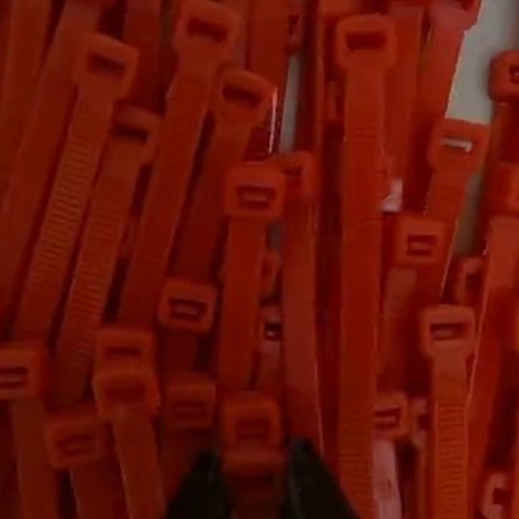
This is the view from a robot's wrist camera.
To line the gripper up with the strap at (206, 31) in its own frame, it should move 1 centimetre left and 6 centimetres up.
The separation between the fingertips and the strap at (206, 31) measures 7 centimetres.
